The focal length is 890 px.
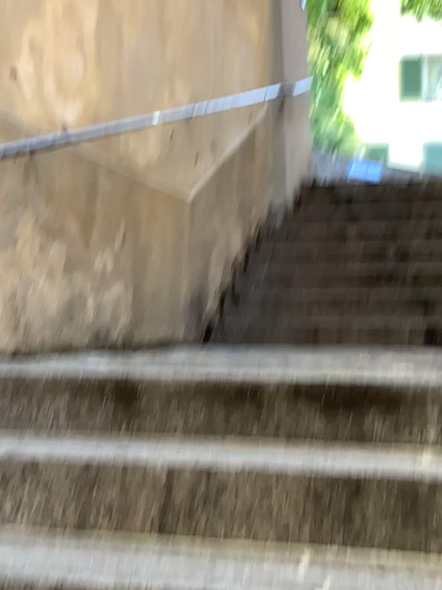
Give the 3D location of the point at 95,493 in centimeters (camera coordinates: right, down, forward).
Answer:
(-25, 40, 179)

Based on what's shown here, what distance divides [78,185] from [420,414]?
1761 mm

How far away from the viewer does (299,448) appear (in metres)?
1.81

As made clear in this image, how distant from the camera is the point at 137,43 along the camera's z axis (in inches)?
154

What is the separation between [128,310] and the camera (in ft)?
12.3

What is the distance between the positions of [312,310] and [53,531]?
3245 mm

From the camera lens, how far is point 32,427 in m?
2.13

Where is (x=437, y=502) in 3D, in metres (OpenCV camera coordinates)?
(0.40, 0.38, 1.65)

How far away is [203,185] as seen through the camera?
4.85 meters

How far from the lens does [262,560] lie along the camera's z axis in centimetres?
163

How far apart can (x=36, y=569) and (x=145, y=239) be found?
2542 millimetres

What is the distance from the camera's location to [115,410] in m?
2.11

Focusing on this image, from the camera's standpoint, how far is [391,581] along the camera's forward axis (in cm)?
151

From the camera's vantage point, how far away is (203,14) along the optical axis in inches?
195

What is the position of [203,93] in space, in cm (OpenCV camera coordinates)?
(-9, -110, 487)
